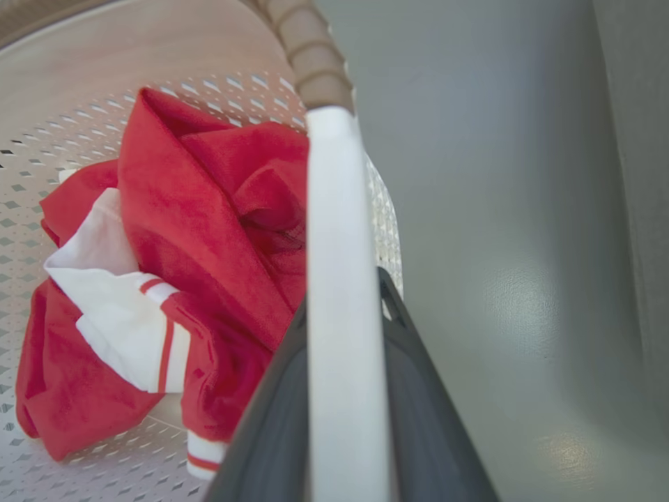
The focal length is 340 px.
the surface at (594, 351) depth	185mm
range the surface at (559, 446) to the surface at (114, 88)	302mm
distant one of the surface at (155, 304), the surface at (407, 93)	the surface at (407, 93)
depth at the surface at (66, 441)	195mm
the surface at (559, 446) observed depth	189mm
